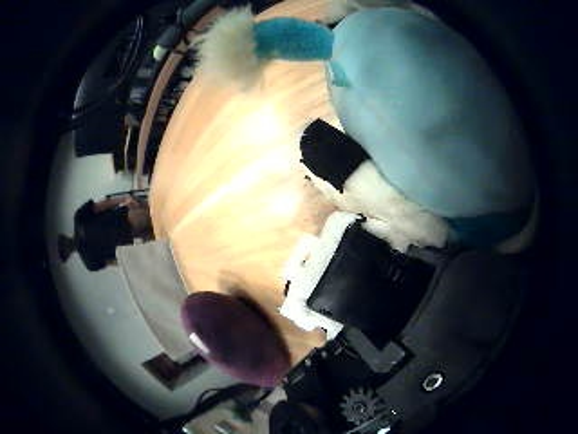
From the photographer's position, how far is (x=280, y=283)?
10.1 cm

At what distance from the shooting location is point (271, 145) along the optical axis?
0.277 feet

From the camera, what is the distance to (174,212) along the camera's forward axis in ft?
0.73

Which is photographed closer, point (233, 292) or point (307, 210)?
point (307, 210)

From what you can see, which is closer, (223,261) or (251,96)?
(251,96)

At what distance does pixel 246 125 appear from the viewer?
93 millimetres

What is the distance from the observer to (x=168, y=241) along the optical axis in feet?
0.92

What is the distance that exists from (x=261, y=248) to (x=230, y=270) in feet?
0.21

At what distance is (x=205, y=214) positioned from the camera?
0.480ft

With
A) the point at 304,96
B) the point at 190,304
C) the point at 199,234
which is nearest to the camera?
the point at 304,96

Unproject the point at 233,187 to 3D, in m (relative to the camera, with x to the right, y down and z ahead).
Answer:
(-0.046, -0.023, 0.111)

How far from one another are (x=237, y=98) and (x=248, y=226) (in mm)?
116

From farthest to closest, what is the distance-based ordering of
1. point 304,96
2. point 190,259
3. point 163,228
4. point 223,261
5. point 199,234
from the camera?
point 163,228 > point 190,259 > point 199,234 > point 223,261 > point 304,96

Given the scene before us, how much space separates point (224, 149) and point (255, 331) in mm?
163

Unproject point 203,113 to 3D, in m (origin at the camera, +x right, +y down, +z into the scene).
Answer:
(-0.105, -0.125, 0.126)

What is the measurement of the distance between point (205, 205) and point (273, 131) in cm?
11.5

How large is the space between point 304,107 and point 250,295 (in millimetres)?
171

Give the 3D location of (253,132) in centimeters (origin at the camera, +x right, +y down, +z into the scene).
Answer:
(-2.5, -6.0, 9.0)

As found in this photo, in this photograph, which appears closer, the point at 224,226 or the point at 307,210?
the point at 307,210

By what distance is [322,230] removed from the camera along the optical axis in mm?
77

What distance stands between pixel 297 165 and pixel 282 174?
0.01m

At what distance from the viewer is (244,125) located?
9.4 centimetres

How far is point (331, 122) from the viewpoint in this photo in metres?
0.06
